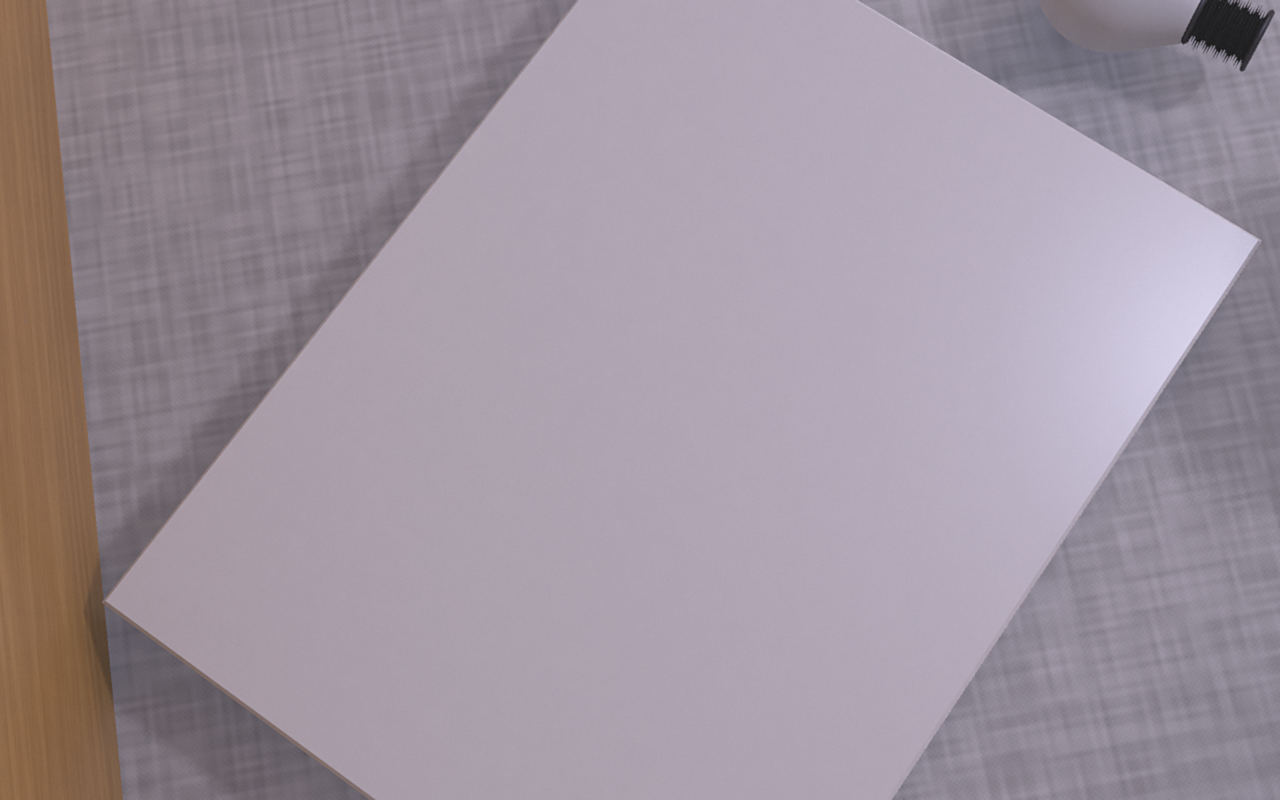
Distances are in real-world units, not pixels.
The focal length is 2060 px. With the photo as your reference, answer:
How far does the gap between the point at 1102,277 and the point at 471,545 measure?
0.522 feet

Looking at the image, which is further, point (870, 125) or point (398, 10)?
point (398, 10)

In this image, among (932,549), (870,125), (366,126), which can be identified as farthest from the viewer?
(366,126)

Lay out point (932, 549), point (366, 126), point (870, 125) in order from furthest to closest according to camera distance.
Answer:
point (366, 126)
point (870, 125)
point (932, 549)

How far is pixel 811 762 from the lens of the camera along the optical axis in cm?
45.0

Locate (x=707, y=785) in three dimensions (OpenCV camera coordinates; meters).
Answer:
(0.015, 0.084, 0.449)

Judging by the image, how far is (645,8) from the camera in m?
0.508

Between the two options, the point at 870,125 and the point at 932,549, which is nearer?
the point at 932,549

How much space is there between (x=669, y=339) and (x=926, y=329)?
60 millimetres

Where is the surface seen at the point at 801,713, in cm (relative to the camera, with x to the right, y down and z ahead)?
(3.6, 6.9, 45.3)

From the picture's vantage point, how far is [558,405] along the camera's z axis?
1.566 ft

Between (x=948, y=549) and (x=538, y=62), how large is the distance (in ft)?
0.509

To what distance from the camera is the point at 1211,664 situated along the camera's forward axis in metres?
0.477

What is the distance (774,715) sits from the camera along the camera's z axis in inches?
17.84

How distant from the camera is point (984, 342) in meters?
0.477

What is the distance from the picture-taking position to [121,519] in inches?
19.65

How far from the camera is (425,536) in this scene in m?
0.469

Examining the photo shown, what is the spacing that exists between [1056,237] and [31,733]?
0.834 feet

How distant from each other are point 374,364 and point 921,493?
130 millimetres

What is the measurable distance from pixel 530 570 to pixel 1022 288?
0.433 feet

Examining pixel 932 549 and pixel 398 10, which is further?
pixel 398 10

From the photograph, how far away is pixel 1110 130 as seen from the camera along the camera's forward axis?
1.702ft

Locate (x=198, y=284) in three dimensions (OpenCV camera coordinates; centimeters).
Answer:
(-11.1, -2.9, 51.7)
